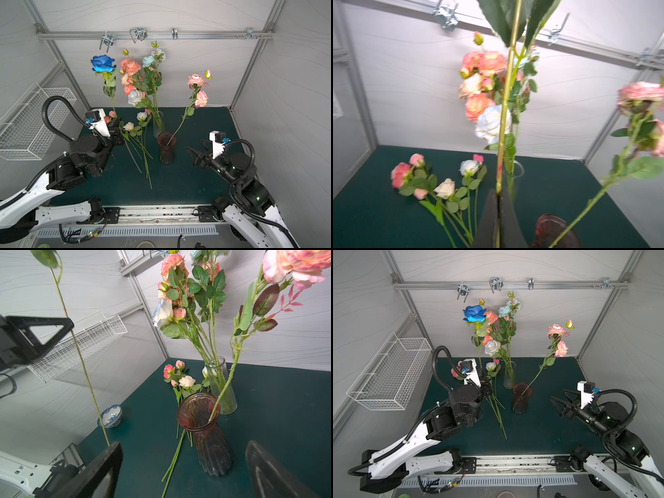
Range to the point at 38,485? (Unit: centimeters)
41.8
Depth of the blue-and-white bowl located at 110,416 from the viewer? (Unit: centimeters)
74.6
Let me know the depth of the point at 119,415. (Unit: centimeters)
69.8
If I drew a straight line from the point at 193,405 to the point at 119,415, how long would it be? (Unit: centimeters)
47.3
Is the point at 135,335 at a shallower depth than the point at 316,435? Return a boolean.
False
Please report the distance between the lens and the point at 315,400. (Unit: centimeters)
40.4
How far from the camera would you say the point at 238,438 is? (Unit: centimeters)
42.9
